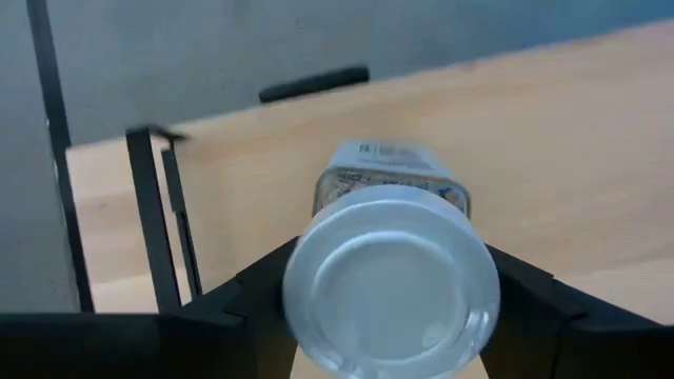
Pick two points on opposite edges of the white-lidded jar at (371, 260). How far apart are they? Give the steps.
True size: about 4.3 cm
Opposite edges: (290, 260), (492, 260)
Apparent size = 492 - 290 = 202 px
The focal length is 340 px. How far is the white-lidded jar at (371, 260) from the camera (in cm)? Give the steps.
Depth = focal length * true size / apparent size = 340 * 4.3 / 202 = 7.2 cm
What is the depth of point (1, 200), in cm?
116.1
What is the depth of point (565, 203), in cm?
16.9
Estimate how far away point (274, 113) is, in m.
0.18
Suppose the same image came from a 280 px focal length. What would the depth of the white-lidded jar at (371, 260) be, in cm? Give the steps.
Depth = focal length * true size / apparent size = 280 * 4.3 / 202 = 6.0 cm
